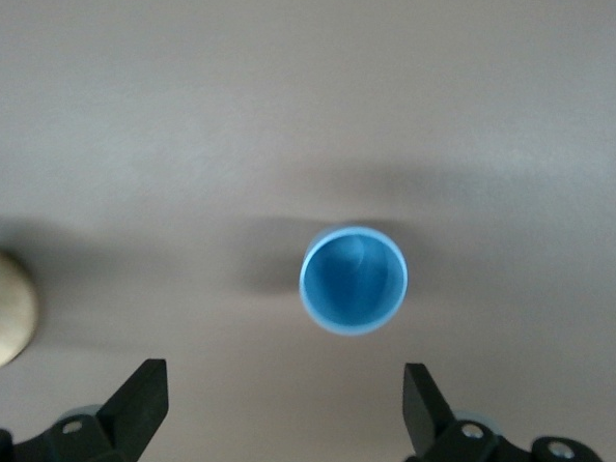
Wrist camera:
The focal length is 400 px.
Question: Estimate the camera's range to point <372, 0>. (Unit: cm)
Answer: ~35.0 cm

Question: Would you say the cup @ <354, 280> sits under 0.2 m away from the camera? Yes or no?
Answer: No

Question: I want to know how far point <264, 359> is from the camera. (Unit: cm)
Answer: ~40.2 cm

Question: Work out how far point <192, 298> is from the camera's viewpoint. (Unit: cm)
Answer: ~38.9 cm

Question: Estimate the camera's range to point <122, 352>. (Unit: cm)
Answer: ~39.7 cm

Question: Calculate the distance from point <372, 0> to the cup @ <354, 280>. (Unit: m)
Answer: ~0.251 m

